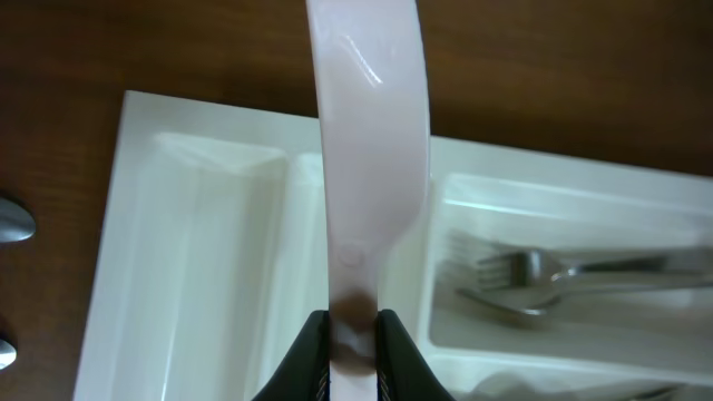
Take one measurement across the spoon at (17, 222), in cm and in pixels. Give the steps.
True size ≈ 2.3 cm
Edge pixels: (17, 205), (17, 241)
Size in the image = 241 − 205 = 36 px
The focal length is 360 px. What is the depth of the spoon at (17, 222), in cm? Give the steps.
Distance from the camera = focal length × true size ÷ size in the image = 360 × 2.3 ÷ 36 = 23.0 cm
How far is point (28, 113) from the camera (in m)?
0.24
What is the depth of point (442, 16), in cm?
26.1
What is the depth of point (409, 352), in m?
0.07
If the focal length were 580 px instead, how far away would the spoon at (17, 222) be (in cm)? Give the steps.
Distance from the camera = focal length × true size ÷ size in the image = 580 × 2.3 ÷ 36 = 37.1 cm
